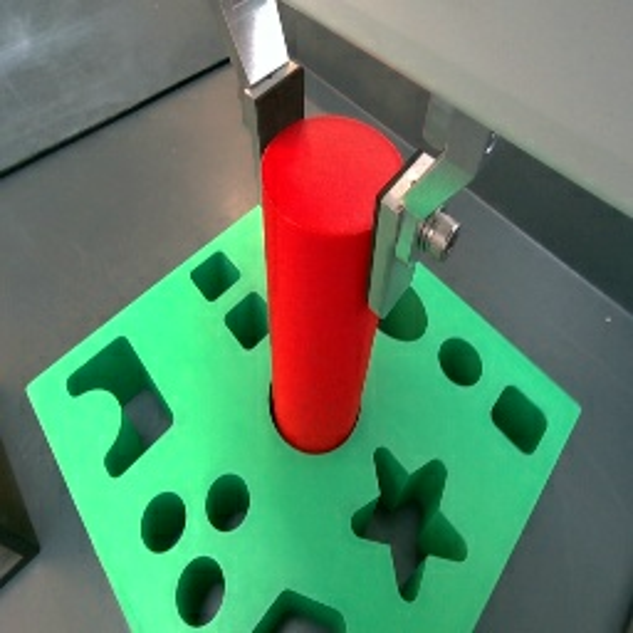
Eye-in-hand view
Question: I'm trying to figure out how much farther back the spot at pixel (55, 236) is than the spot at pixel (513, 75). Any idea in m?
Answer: The spot at pixel (55, 236) sits 0.281 metres further back.

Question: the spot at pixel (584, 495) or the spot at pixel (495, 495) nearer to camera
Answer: Looks like the spot at pixel (495, 495).

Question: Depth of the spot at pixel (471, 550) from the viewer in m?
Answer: The depth is 0.184 metres.

